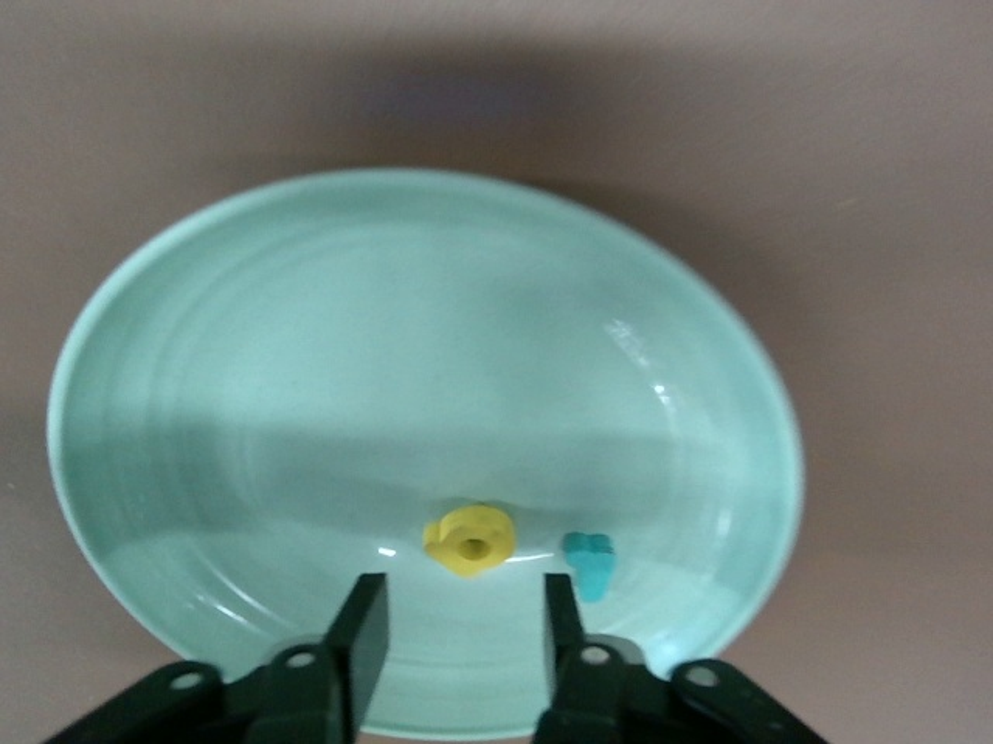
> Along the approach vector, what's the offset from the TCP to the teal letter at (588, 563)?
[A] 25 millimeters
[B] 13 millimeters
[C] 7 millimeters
[A]
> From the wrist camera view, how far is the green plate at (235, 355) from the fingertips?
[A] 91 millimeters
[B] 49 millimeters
[A]
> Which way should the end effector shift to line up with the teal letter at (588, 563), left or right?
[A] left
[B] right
[B]
